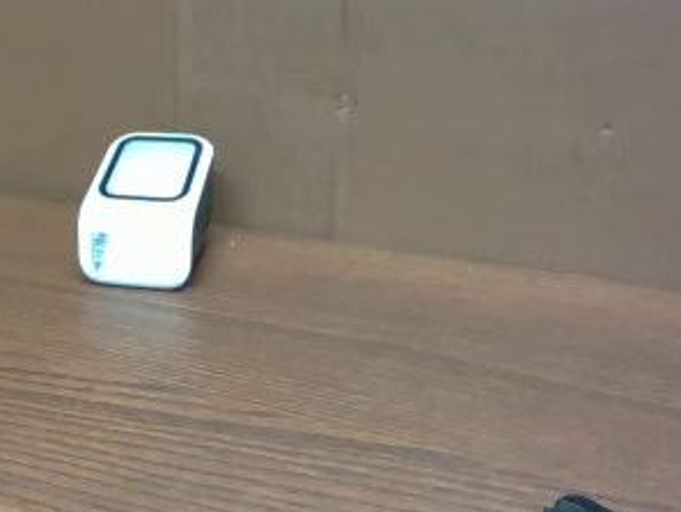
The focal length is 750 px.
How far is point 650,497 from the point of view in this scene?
0.400 m

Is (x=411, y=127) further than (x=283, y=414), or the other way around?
(x=411, y=127)

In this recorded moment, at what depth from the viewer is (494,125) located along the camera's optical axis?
0.601m

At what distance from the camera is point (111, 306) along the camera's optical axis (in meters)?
0.531

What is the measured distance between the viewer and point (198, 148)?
600 mm

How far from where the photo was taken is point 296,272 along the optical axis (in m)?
0.607

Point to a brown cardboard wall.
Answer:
(494, 53)

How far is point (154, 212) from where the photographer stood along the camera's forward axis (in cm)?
54.2

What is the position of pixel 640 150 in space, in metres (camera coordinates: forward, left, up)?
(0.586, -0.210, 0.076)

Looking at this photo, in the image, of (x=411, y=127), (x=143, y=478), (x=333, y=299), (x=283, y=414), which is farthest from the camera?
(x=411, y=127)

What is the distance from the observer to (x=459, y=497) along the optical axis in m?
0.386

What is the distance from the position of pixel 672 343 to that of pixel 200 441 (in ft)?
1.079

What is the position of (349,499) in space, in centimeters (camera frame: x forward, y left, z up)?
(37.4, -0.3, -12.0)

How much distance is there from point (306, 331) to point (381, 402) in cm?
9.0

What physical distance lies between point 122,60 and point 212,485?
42.6 centimetres

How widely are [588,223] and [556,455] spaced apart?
244 millimetres

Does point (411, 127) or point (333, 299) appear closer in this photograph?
point (333, 299)

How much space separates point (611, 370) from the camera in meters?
0.506
